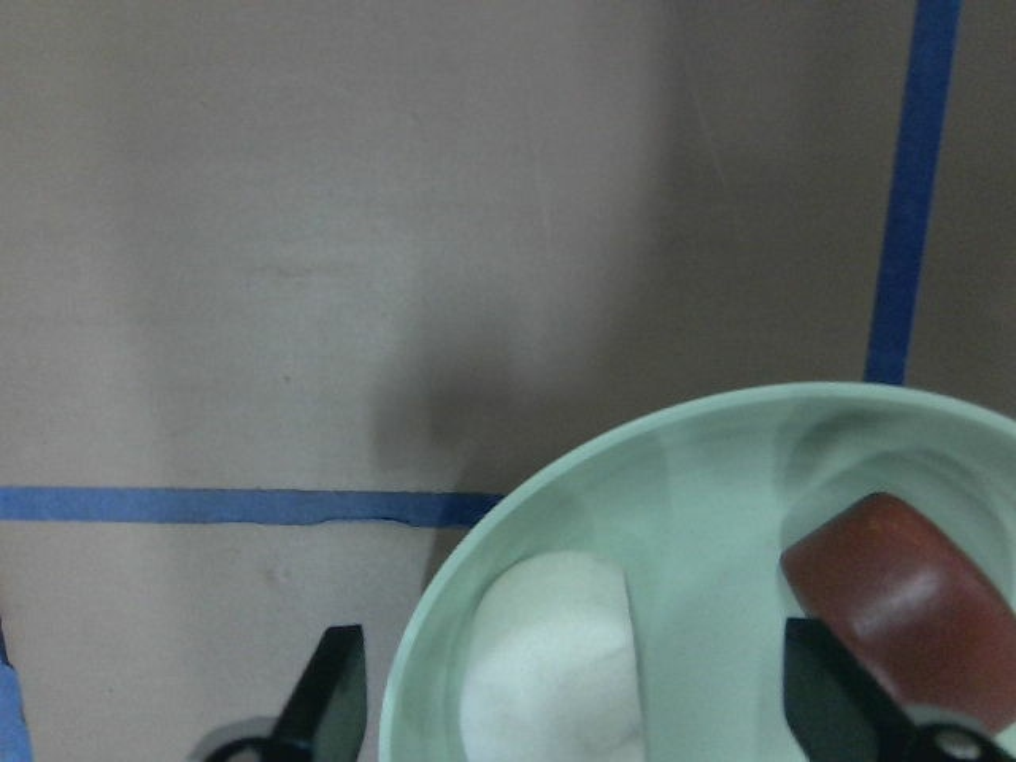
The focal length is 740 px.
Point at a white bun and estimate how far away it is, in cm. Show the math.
Location: (548, 667)
Edge pixels: (465, 656), (635, 656)
Size in the image = 635 - 465 = 170 px
Actual size ~ 3.7 cm
Depth = focal length * actual size / size in the image = 740 * 3.7 / 170 = 16.1 cm
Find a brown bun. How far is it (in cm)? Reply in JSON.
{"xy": [897, 596], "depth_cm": 16.1}
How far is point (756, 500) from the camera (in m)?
0.184
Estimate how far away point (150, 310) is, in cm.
18.0
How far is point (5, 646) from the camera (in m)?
0.205
